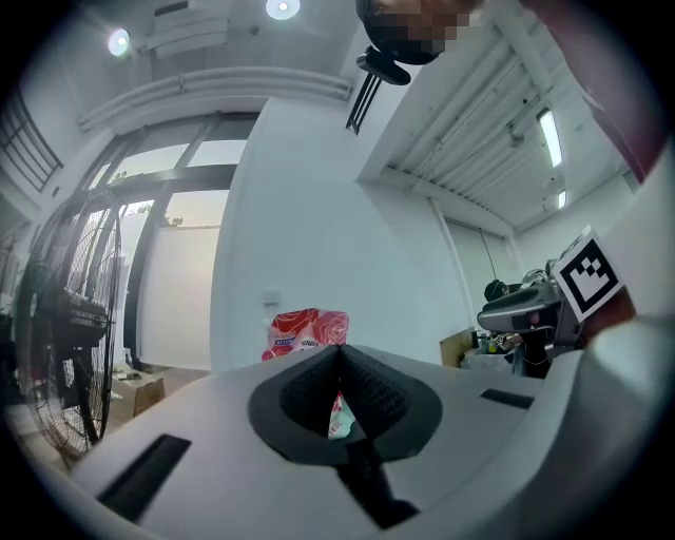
From where the picture was taken, pixel (353, 153) is about 1.63 meters away.
From where the picture was taken, pixel (299, 162) is about 1.46 meters away.
From where the picture was taken, pixel (402, 165) is about 1.76 meters away.
From where the picture was taken, pixel (224, 203) is about 1.43 meters away.
From where the picture was taken, pixel (360, 259) is about 1.28 meters away.
From where the picture was taken, pixel (347, 302) is about 1.13 meters away.
The real-world distance between pixel (402, 165) and pixel (224, 203) is approximately 2.16 meters.
